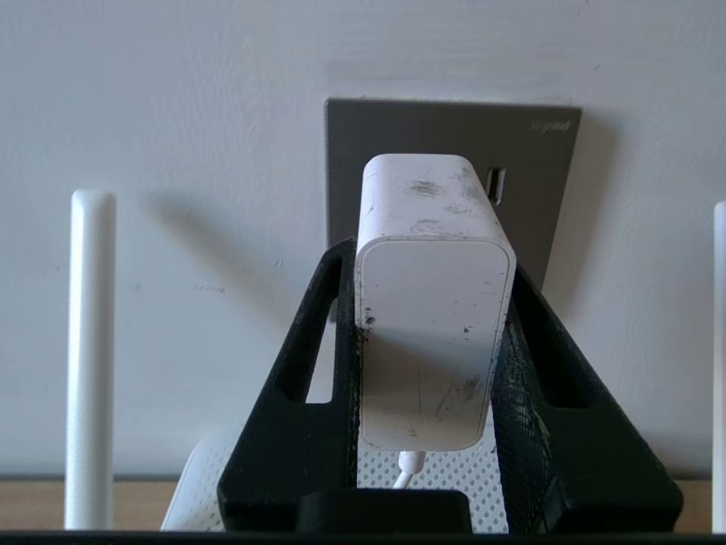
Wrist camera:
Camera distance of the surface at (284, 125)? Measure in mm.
Depth: 179 millimeters.
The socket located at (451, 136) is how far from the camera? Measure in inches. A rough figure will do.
7 inches, roughly.
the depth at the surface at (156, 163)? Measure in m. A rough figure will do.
Close to 0.19 meters.
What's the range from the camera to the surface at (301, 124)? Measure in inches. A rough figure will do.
7 inches, roughly.
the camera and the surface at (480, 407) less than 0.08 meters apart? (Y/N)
N.
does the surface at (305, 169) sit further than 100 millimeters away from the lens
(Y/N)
Y.
